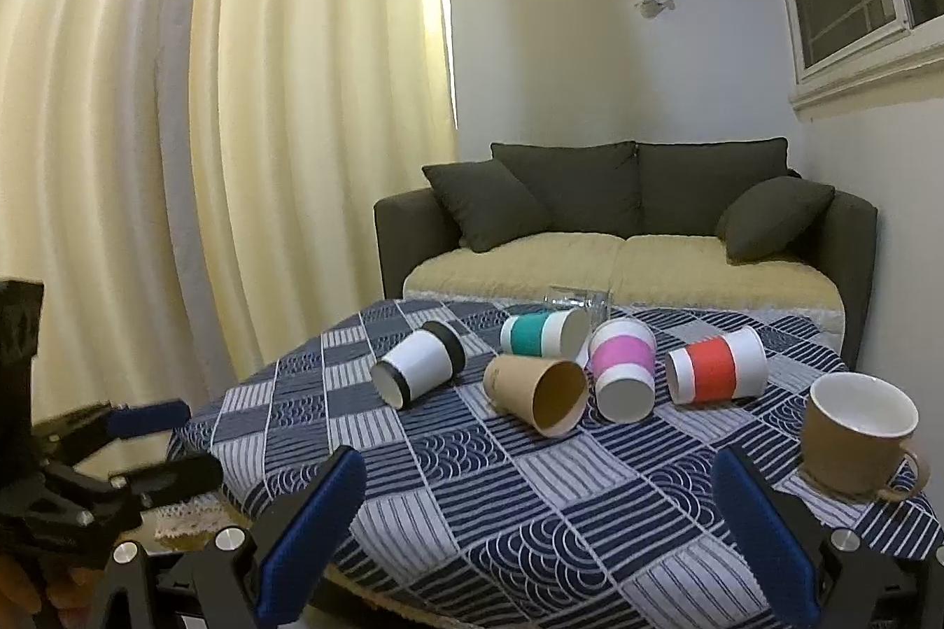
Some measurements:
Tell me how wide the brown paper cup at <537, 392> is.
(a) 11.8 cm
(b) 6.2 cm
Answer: b
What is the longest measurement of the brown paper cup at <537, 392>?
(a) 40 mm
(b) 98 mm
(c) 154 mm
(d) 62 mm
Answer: b
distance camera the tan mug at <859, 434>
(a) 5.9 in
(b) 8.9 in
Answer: b
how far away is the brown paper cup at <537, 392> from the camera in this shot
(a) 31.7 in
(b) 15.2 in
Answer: b
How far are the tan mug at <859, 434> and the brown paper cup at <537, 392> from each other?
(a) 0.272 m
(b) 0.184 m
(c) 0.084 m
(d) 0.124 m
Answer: a
